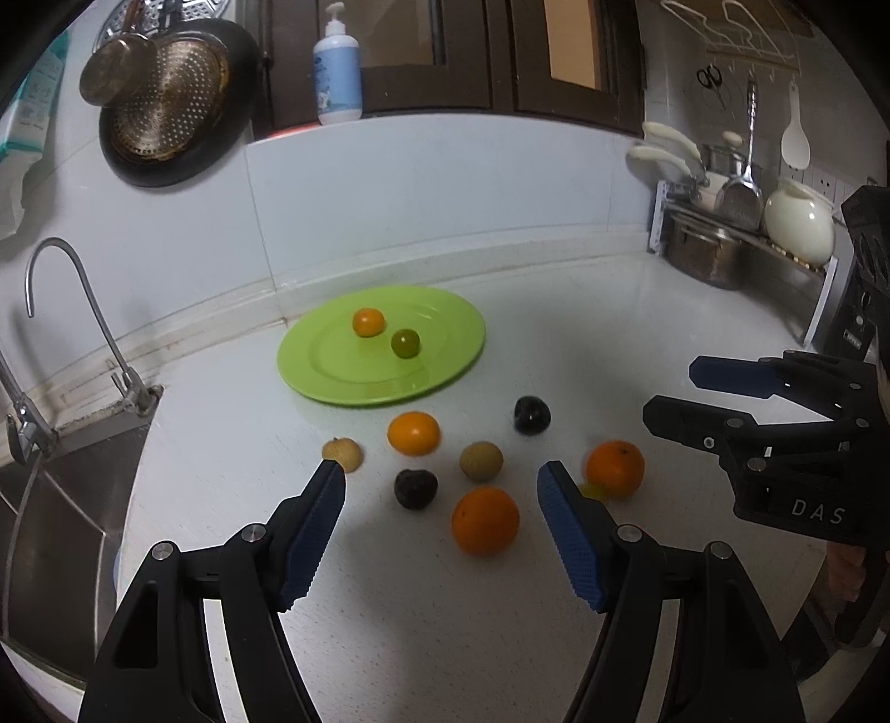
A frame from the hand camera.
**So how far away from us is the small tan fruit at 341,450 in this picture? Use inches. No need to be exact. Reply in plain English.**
In this image, the depth of the small tan fruit at 341,450 is roughly 9 in.

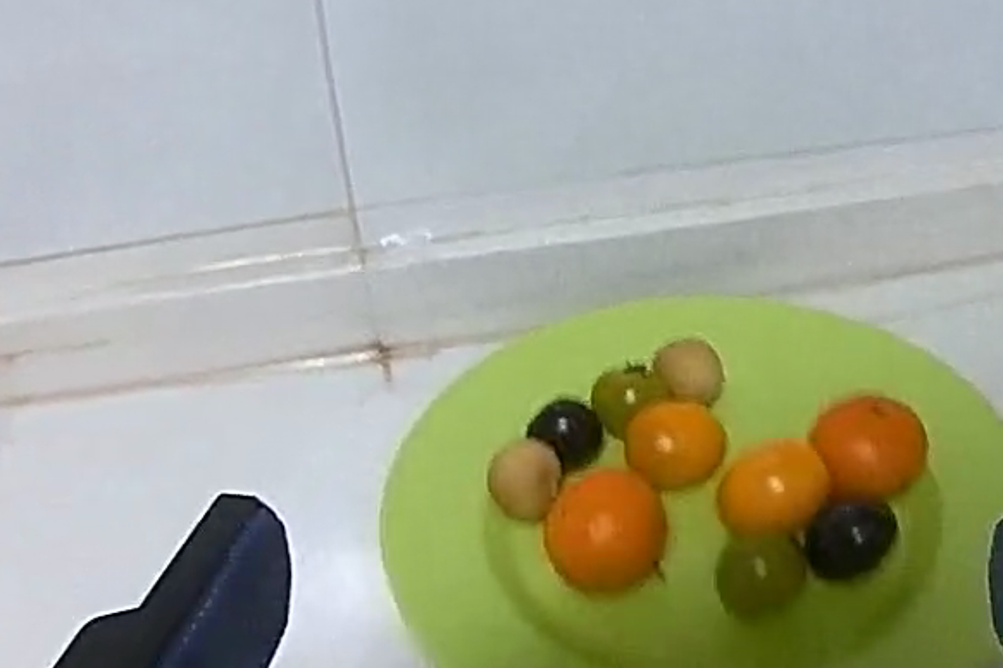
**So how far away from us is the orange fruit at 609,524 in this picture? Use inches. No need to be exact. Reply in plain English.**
In this image, the depth of the orange fruit at 609,524 is roughly 12 in.

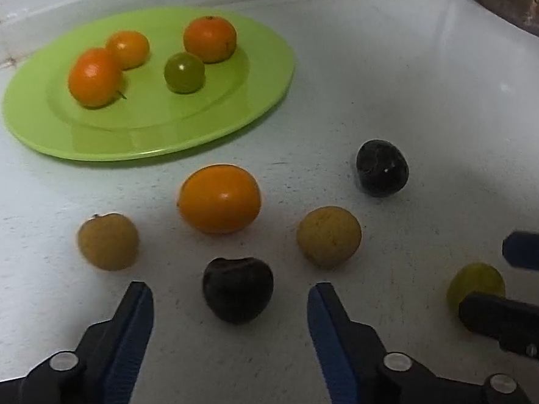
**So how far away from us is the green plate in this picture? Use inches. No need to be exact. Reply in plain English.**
In this image, the depth of the green plate is roughly 9 in.

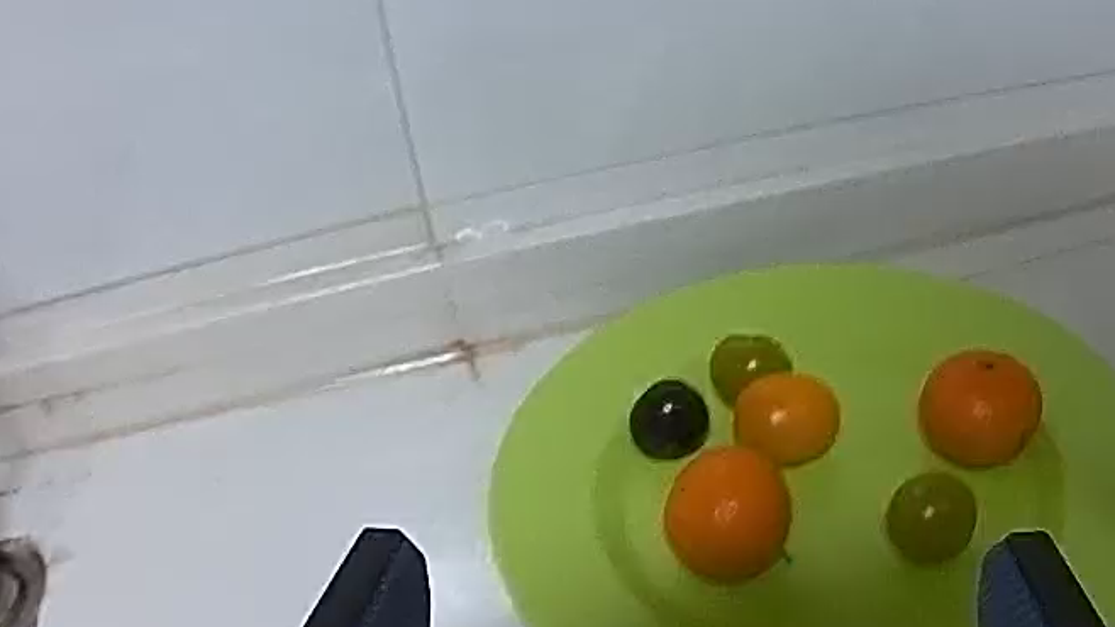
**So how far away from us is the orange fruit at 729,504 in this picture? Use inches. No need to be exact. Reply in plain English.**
In this image, the depth of the orange fruit at 729,504 is roughly 11 in.

